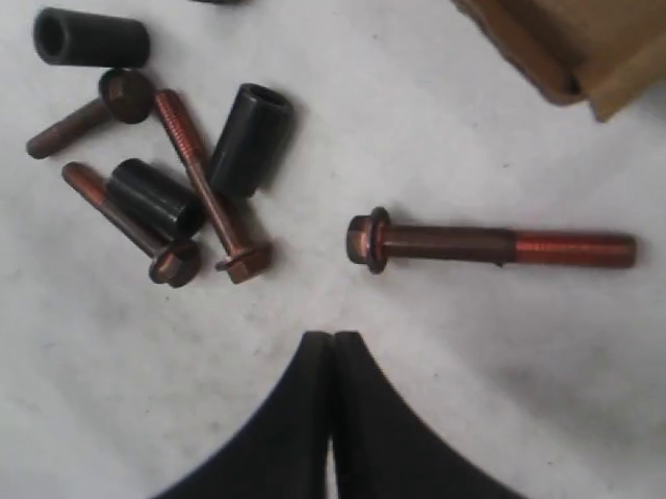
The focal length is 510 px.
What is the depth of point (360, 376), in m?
0.093
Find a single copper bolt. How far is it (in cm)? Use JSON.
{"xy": [488, 245], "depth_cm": 14.1}
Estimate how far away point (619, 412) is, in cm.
14.3
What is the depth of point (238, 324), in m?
0.203
